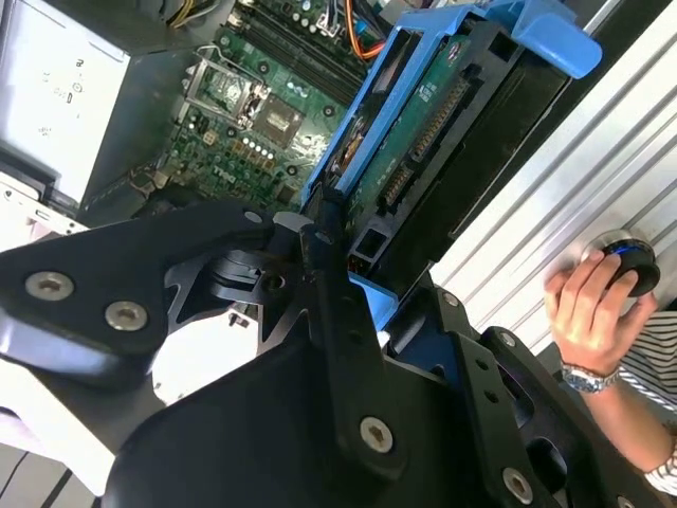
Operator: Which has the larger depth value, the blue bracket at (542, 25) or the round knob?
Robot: the round knob
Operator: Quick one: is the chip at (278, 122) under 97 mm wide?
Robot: yes
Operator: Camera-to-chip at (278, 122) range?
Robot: 430 mm
